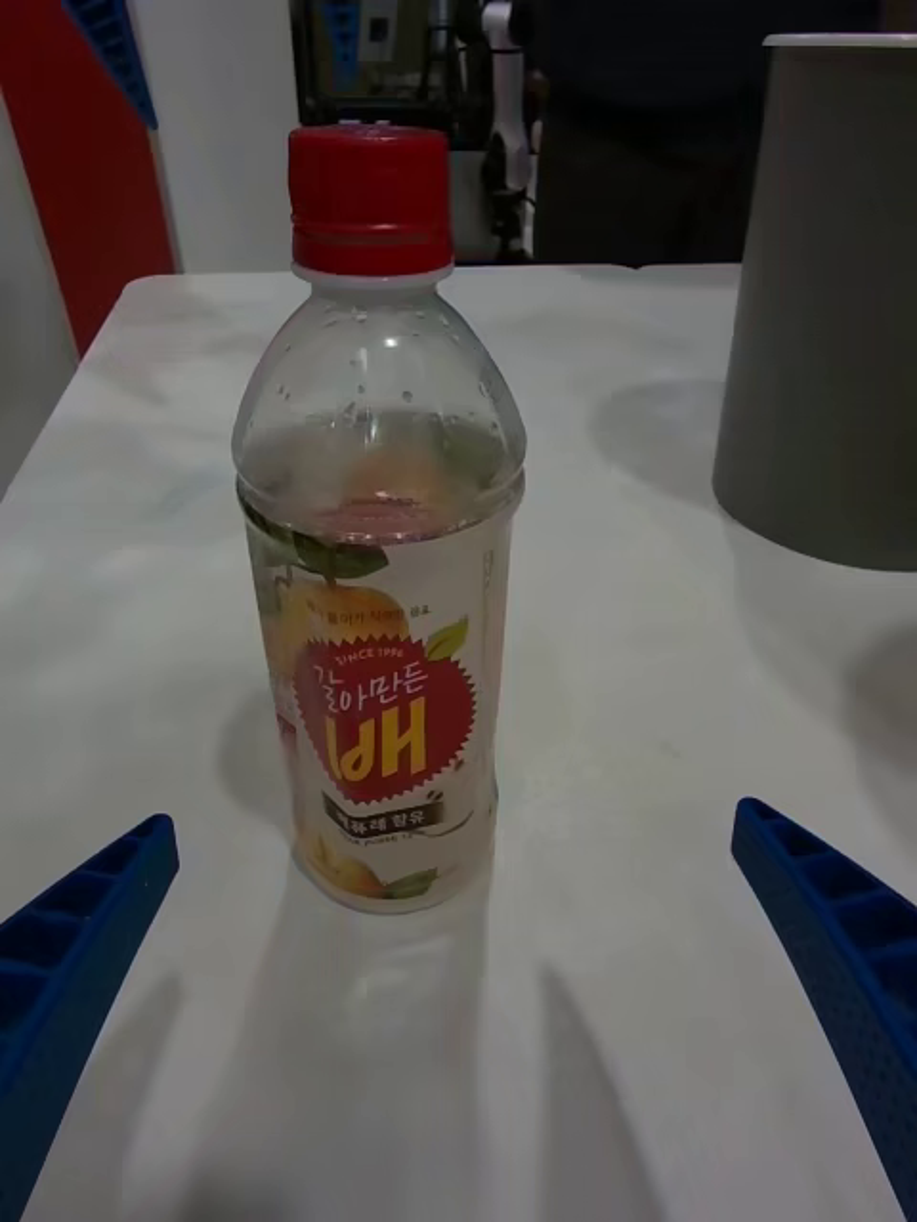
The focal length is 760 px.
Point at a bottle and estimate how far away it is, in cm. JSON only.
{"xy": [381, 472], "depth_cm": 14.9}
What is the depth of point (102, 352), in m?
0.627
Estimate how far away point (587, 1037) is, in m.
0.211
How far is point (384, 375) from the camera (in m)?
0.146
